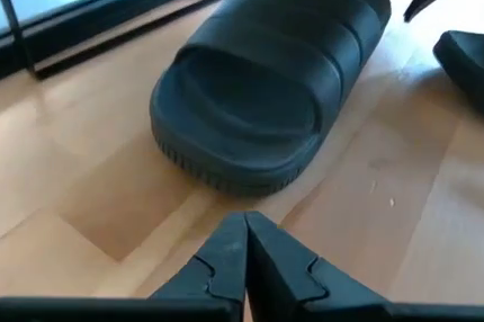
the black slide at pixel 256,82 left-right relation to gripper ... Right.
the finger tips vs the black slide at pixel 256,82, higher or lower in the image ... Lower.
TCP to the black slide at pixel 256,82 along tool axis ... 8.8 centimeters.
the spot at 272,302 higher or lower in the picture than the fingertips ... Lower.
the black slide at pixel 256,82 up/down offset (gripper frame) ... Up by 3.2 centimeters.
